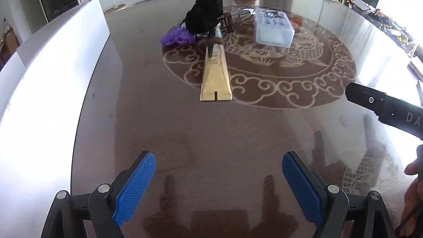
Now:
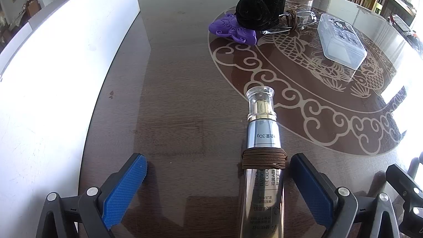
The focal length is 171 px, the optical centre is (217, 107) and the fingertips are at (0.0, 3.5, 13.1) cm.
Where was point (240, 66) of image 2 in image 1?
[182, 61]
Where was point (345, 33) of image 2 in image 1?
[273, 20]
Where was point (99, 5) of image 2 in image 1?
[78, 35]
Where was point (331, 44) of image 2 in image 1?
[260, 31]
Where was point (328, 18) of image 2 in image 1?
[260, 11]
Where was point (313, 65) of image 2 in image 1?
[244, 50]
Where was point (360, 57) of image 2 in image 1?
[288, 36]
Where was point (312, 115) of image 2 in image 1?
[237, 84]
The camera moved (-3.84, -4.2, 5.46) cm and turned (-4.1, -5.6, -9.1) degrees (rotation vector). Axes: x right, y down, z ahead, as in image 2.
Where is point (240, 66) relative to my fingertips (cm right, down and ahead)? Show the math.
In image 1: (182, 61)
Lens distortion: small
With the camera's turn undone = (182, 61) rotated by (4.1, 5.6, 9.1) degrees = (207, 45)
Shift in x = 207 - 240 = -33 px
Pixels from centre = 207 - 217 = -10 px
Depth = (focal length · move right - pixels from centre · move ahead) / shift = (171 · (-3.84) - (-10) · 5.46) / (-33) = (-656.64 - (-54.6)) / (-33) = -602.04 / (-33) = 18.2 cm
Right of the camera = (x - centre x) · depth / focal length = (240 - 217) · 18.2 / 171 = 2.4 cm
Down from the camera = (y - centre y) · depth / focal length = (66 - 107) · 18.2 / 171 = -4.4 cm
From the fingertips = (right, down, depth) - fingertips = (2.4, -4.4, 18.2) - (0.0, 3.5, 13.1) = (2.4, -7.9, 5.1) cm
Is that point where the fingertips would close? no
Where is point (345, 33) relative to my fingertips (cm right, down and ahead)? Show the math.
In image 1: (273, 20)
Lens distortion: too large to triangulate
Depth by eye ≈ 17.3 cm
Right of the camera ≈ 17.9 cm
Down from the camera ≈ -10.3 cm
From the fingertips = (right, down, depth) - fingertips = (17.9, -10.3, 17.3) - (0.0, 3.5, 13.1) = (17.9, -13.8, 4.2) cm
Is that point where the fingertips would close? no
